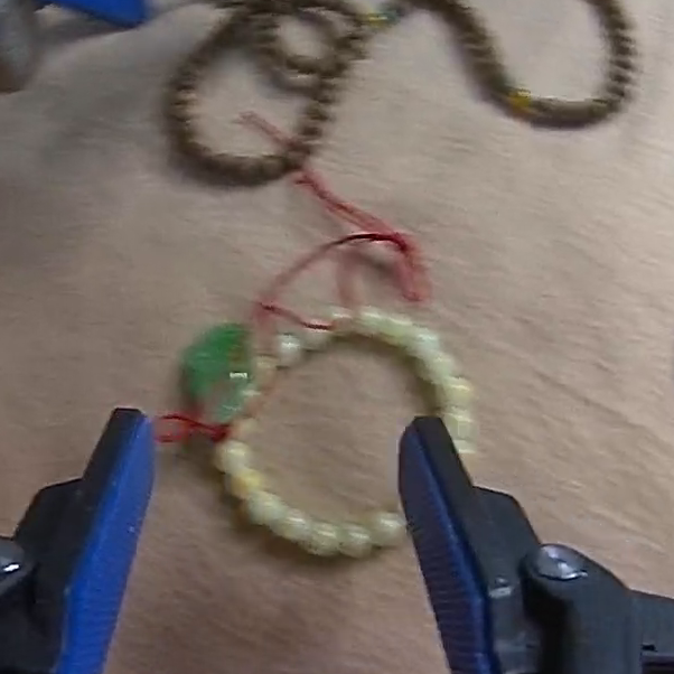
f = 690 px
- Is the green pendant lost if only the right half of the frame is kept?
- Yes.
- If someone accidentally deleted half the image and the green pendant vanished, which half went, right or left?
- Left.
